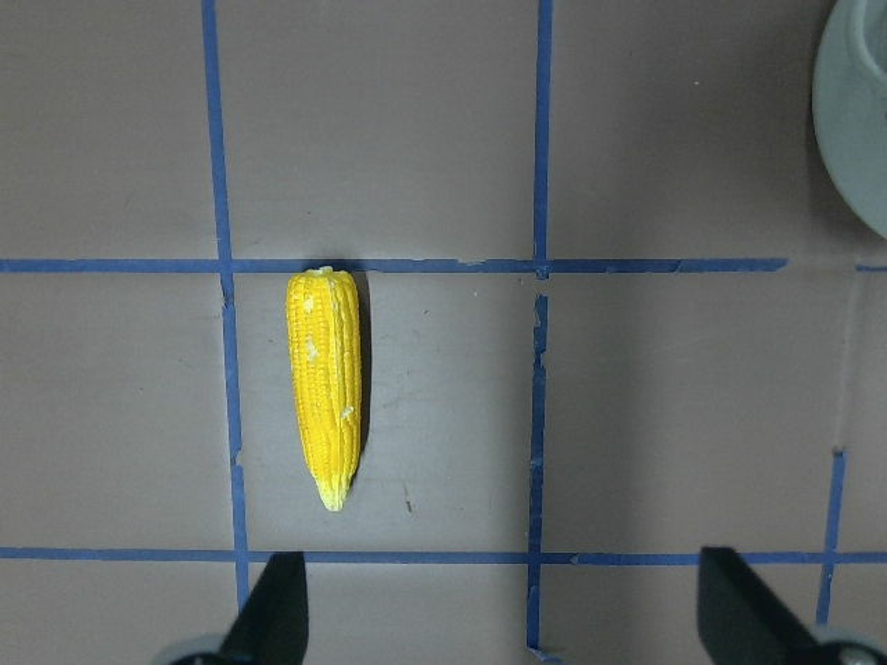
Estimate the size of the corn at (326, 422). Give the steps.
True size: about 16.1 cm
Opposite edges: (320, 268), (330, 510)
Apparent size = sqrt((330 - 320)^2 + (510 - 268)^2) = 242 px
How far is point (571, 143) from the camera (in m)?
0.40
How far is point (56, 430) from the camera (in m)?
0.45
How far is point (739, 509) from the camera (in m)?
0.46
